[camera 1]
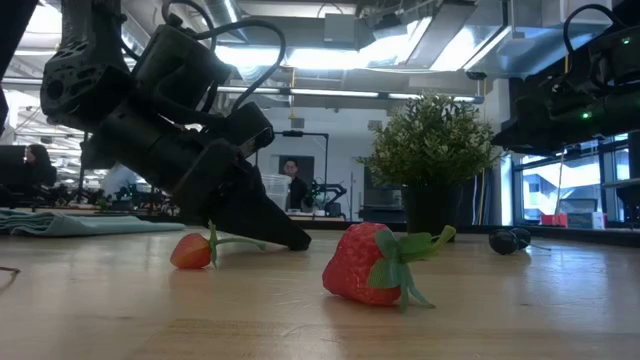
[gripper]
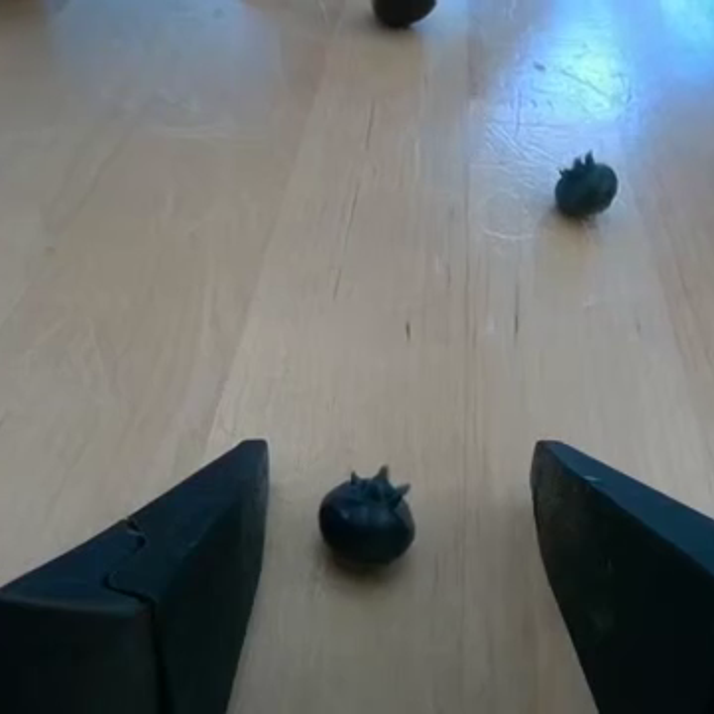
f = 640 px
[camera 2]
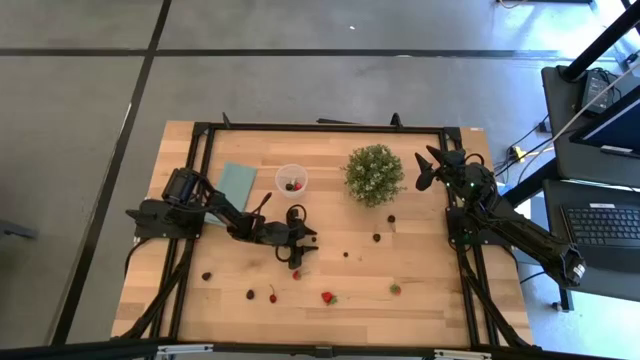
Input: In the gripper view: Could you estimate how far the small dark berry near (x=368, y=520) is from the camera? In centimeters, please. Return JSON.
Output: {"estimate_cm": 10.0}
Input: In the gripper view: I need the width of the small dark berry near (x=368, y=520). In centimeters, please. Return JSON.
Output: {"estimate_cm": 1.5}
